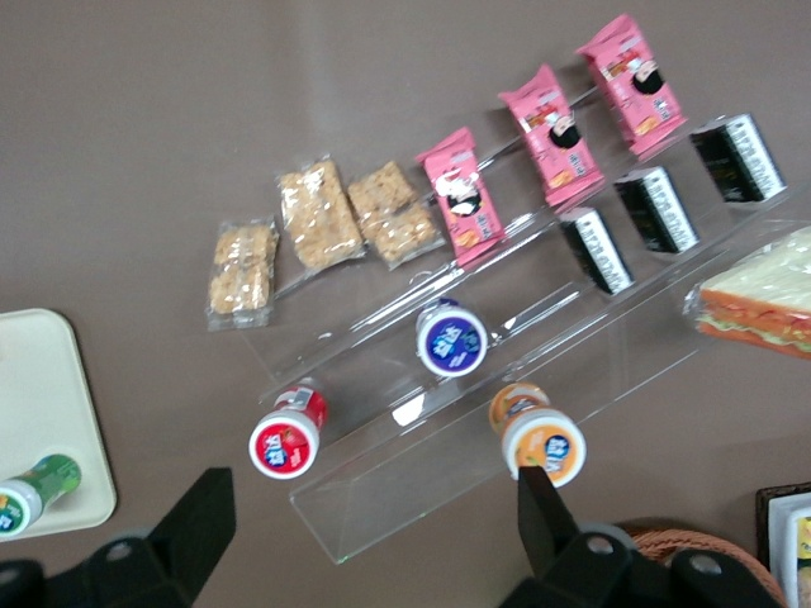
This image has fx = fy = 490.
**How far does the orange-lidded bottle located at column 544, row 442 sit to either side of the jaws? Answer in meters. Digits only. Use signs: + is right.**
0.101

**how far ahead of the gripper tips is the orange-lidded bottle located at column 544, row 442 along its axis
Answer in meters. Digits only.**
0.176

